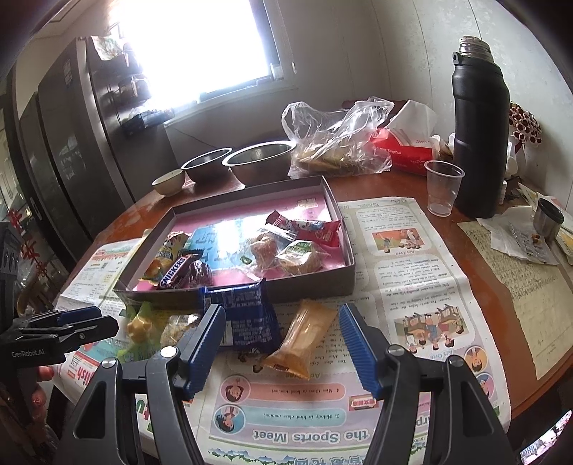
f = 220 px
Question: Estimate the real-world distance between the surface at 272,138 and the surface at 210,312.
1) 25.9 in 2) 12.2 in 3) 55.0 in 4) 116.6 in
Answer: 3

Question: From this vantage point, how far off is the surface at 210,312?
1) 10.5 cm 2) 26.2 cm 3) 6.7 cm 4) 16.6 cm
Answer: 1

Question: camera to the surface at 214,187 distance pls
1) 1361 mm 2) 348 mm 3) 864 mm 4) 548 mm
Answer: 4

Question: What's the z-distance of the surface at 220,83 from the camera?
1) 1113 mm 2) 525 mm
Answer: 1

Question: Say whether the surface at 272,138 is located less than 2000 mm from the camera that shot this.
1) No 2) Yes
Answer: 2

